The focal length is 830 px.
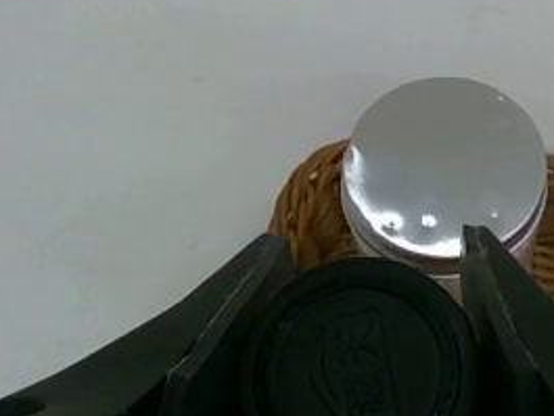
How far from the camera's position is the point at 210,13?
1.568 ft

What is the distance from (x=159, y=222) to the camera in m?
0.42

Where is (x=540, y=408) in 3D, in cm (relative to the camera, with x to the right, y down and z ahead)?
(2.3, 1.7, 7.0)

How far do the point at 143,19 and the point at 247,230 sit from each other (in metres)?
0.16

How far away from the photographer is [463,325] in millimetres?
105

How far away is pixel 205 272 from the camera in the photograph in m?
0.40

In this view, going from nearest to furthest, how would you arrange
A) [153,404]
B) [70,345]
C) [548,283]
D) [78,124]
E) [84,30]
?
[153,404]
[548,283]
[70,345]
[78,124]
[84,30]

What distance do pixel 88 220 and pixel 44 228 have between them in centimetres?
2.2

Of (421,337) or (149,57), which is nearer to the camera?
(421,337)

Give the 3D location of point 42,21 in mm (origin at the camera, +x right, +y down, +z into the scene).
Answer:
(-137, -110, 502)

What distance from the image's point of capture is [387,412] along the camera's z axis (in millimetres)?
101

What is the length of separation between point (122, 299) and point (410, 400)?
32.0 cm

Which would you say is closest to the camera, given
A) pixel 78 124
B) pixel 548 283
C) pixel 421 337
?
pixel 421 337

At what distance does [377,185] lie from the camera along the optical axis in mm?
227

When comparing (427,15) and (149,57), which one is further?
(149,57)

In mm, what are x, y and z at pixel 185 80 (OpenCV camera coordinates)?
(-49, -70, 459)

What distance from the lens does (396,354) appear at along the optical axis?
0.342ft

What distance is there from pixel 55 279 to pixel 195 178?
0.08 meters

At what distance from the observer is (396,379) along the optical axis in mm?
103

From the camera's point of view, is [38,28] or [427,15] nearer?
[427,15]

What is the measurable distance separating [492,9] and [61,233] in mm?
254

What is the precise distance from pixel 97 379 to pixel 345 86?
36.0cm

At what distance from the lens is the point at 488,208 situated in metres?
0.22
